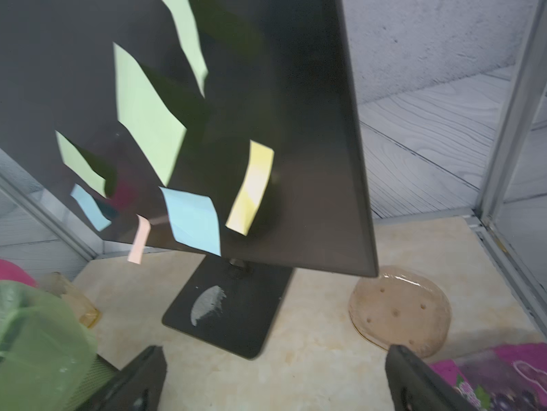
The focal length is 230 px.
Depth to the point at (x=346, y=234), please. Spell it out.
nineteen centimetres
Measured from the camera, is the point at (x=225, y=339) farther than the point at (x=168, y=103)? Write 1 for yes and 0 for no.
1
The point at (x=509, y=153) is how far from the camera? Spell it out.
forty-one centimetres
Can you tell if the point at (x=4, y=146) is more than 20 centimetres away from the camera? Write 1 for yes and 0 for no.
1
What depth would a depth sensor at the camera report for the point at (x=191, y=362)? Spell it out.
forty centimetres
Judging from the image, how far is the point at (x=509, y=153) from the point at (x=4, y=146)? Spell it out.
eighty-five centimetres
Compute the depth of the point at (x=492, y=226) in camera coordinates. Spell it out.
forty-six centimetres
